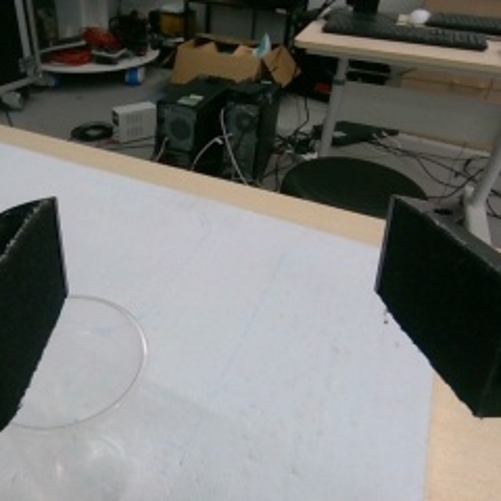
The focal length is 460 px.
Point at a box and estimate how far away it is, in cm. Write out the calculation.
Pixel: (218, 57)
Edge pixels: (177, 58), (293, 62)
Span in the image = √((293 − 177)² + (62 − 58)²) = 116 px
Physical span ≈ 70.1 cm
Depth = focal length × physical span / span in the image = 460 × 70.1 / 116 = 278.0 cm
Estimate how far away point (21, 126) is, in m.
2.380
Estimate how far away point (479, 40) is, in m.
1.230
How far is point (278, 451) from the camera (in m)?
0.251
